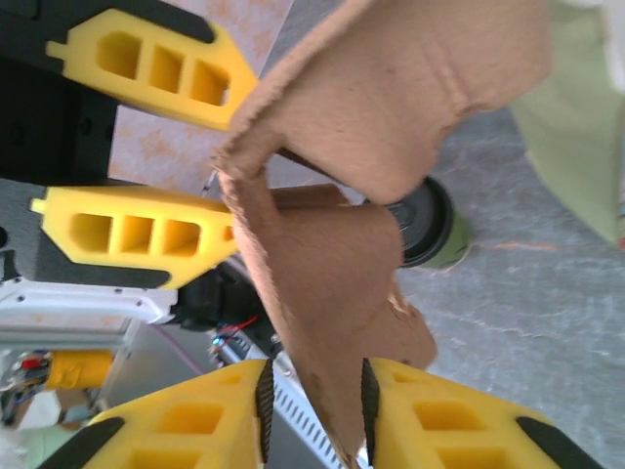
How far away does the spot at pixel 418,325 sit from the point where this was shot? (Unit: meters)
0.130 meters.
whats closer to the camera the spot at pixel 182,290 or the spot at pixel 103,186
The spot at pixel 103,186.
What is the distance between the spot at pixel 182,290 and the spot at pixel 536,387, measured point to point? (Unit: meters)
0.390 meters.
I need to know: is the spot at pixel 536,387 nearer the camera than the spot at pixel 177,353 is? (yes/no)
Yes.
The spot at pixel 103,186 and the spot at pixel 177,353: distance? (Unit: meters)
0.645 meters.
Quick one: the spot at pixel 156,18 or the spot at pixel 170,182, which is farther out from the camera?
The spot at pixel 170,182.
